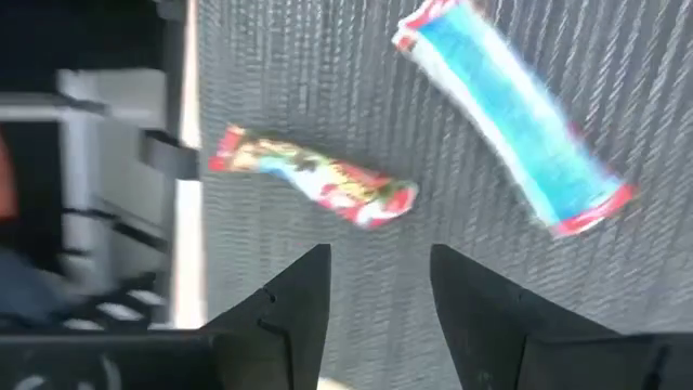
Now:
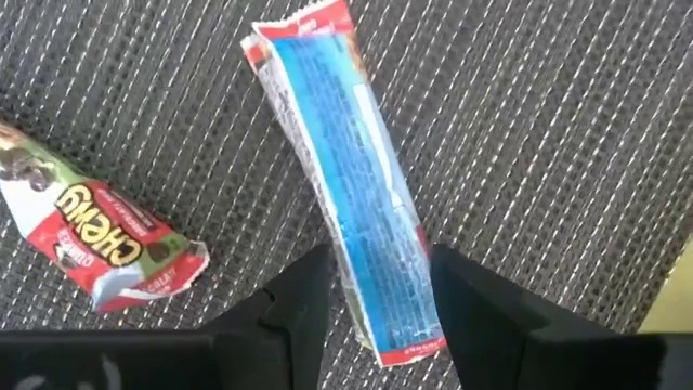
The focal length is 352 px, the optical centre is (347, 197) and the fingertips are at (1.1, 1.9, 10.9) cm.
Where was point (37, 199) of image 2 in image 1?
[315, 177]
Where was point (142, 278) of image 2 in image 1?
[382, 207]
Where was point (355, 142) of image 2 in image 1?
[497, 75]
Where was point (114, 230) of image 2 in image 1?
[358, 184]
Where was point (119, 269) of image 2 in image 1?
[368, 204]
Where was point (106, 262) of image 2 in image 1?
[360, 202]
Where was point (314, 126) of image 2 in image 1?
[463, 76]
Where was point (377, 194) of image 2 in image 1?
[522, 110]
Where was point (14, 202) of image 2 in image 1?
[302, 182]
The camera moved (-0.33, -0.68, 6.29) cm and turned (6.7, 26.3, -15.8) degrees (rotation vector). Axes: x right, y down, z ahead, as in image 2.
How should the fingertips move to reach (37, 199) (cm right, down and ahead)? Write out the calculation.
Same point in image 1: (315, 177)
Lens distortion: small
Without the rotation = (315, 177) rotated by (-6.7, -26.3, 15.8) degrees = (136, 184)
Disparity in x = 136 - 37 = 99 px
Pixels from centre = 136 - 347 = -211 px
Depth = (focal length * move right - pixels from centre * move ahead) / disparity = (352 * (-0.33) - (-211) * 6.29) / 99 = (-116.16 - (-1327.19)) / 99 = 1211.03 / 99 = 12.2 cm
Right of the camera ≈ -10.9 cm
Down from the camera ≈ 0.1 cm
Offset = (right, down, depth) - fingertips = (-10.9, 0.1, 12.2) - (1.1, 1.9, 10.9) = (-12.0, -1.8, 1.3) cm
Would the fingertips close on that exact spot? no
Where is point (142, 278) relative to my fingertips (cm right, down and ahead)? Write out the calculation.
Same point in image 1: (382, 207)
Lens distortion: small
Without the rotation = (382, 207) rotated by (-6.7, -26.3, 15.8) degrees = (205, 237)
Disparity in x = 205 - 142 = 63 px
Pixels from centre = 205 - 347 = -142 px
Depth = (focal length * move right - pixels from centre * move ahead) / disparity = (352 * (-0.33) - (-142) * 6.29) / 63 = (-116.16 - (-893.18)) / 63 = 777.02 / 63 = 12.3 cm
Right of the camera = (x - centre x) * depth / focal length = (142 - 347) * 12.3 / 352 = -7.2 cm
Down from the camera = (y - centre y) * depth / focal length = (278 - 197) * 12.3 / 352 = 2.8 cm
Offset = (right, down, depth) - fingertips = (-7.2, 2.8, 12.3) - (1.1, 1.9, 10.9) = (-8.3, 0.9, 1.4) cm
Would the fingertips close on that exact spot? no
